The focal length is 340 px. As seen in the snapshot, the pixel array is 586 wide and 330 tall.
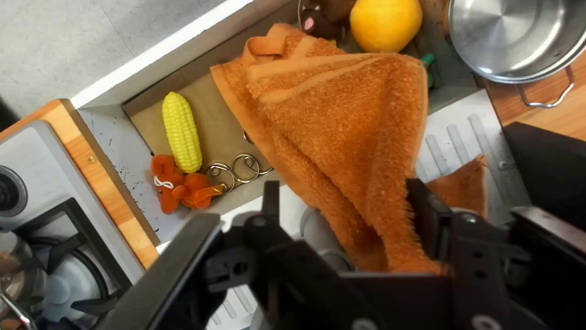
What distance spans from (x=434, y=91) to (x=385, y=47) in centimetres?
6.5

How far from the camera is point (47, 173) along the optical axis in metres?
0.306

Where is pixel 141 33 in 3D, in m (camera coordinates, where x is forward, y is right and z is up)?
(0.866, -0.389, 0.340)

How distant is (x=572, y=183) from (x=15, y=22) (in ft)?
3.954

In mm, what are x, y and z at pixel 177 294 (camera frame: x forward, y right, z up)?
(84, -29, -32)

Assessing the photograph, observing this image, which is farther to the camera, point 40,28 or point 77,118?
point 40,28

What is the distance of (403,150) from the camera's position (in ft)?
0.559

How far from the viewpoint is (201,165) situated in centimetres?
39.9

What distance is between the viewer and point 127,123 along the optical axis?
0.394 metres

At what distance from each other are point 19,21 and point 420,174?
1107 millimetres

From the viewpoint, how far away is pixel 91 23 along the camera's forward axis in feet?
2.868

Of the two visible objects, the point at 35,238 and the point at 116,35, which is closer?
the point at 35,238

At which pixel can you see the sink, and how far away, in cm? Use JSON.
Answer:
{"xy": [160, 51], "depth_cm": 29.4}

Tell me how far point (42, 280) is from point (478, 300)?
36.3 cm

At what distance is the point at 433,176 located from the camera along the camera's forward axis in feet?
0.891

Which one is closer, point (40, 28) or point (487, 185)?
point (487, 185)

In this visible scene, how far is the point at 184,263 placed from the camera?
3.68 inches

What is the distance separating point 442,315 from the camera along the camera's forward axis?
78 mm
